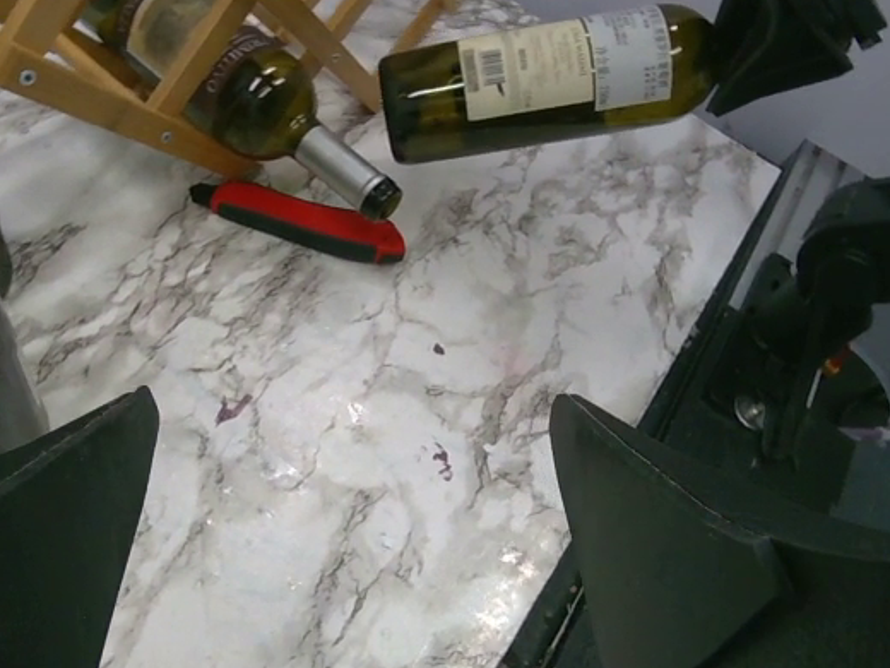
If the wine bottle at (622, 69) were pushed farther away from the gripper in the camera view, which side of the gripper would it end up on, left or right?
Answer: right
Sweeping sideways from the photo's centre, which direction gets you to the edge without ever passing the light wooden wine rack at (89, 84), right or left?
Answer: right
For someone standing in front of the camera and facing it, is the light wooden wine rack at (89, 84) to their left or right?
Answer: right
